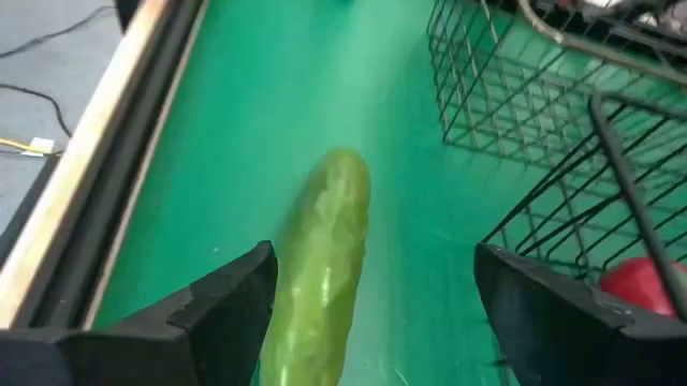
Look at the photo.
What depth does the camera see the point at x=607, y=223 at (mm)? Leave out the unit.
=> 299
How far apart are the point at x=330, y=268 and the point at x=443, y=19 in real space, point to point (mm)? Leave out the unit.
=> 349
Give an estimate of the distance between the point at x=223, y=23 and the point at x=607, y=223. Use mm. Leave out the unit.
=> 373
